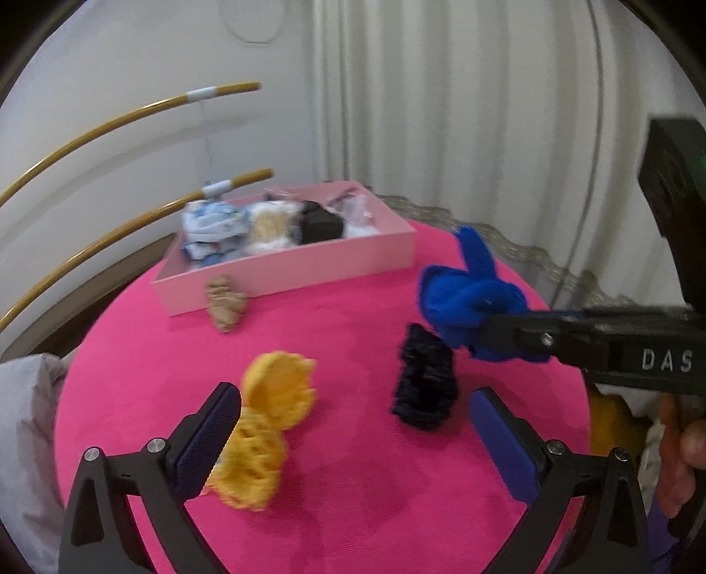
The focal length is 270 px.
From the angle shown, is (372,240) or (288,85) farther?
(288,85)

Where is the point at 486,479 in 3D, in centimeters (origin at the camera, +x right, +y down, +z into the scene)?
(8.1, 10.7, 13.0)

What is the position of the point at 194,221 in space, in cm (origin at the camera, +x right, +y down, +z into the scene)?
(-18.9, -9.8, 27.8)

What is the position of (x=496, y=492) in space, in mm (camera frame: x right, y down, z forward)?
(86, 114, 122)

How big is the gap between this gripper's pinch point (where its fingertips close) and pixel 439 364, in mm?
54

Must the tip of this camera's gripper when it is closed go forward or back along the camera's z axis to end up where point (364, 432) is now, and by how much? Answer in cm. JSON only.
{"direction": "forward", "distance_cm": 3.3}

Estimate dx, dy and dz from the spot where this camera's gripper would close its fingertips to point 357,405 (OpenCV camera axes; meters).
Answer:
(0.003, 0.034, 0.049)

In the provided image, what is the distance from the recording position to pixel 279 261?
9.53 inches

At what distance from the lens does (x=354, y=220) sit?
1.280 feet

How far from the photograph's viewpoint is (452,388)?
15.0 centimetres

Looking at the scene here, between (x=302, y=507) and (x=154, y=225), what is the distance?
1582mm

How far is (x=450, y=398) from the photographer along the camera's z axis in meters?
0.151

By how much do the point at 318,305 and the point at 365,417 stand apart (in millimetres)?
120

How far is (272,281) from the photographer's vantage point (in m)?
0.254

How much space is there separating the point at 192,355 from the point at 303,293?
0.124 metres

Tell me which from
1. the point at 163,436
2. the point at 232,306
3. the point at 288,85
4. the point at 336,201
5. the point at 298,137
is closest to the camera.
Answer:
the point at 163,436

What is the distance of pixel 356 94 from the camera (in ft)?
3.561

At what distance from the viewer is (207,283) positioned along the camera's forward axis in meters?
0.232

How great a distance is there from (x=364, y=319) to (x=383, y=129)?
4.033ft

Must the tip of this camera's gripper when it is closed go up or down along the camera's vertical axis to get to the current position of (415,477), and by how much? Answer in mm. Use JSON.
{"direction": "down", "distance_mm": 68}

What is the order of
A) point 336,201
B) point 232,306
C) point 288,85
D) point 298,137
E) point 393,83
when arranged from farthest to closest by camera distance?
point 298,137, point 288,85, point 393,83, point 336,201, point 232,306

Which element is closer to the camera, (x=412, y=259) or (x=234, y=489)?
(x=234, y=489)

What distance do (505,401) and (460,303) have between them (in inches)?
3.98

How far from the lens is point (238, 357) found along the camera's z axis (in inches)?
8.39

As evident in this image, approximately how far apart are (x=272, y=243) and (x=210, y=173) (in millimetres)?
1334

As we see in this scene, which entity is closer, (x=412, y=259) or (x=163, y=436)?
(x=163, y=436)

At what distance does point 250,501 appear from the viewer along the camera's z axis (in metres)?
0.109
